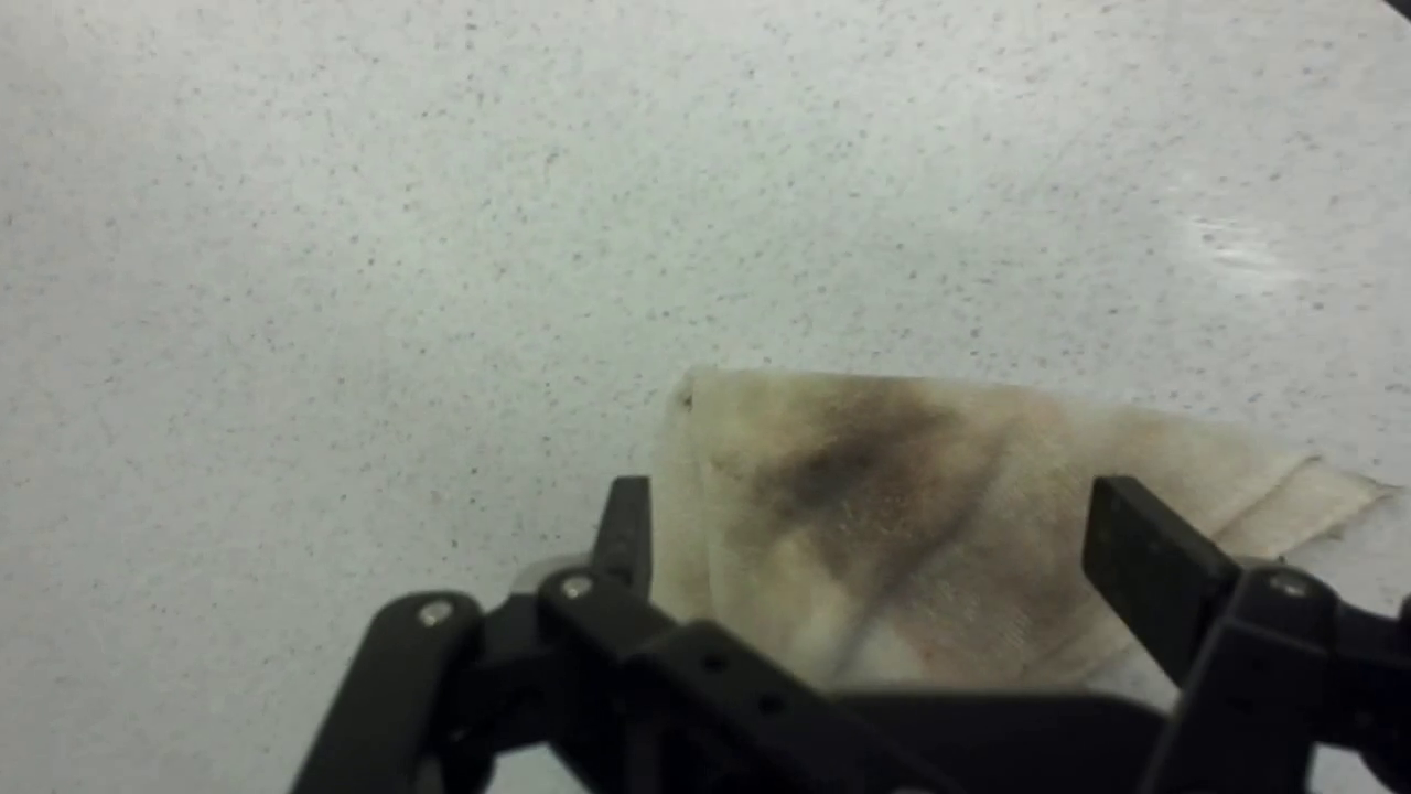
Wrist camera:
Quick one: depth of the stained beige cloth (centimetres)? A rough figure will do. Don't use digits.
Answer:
Twenty-five centimetres
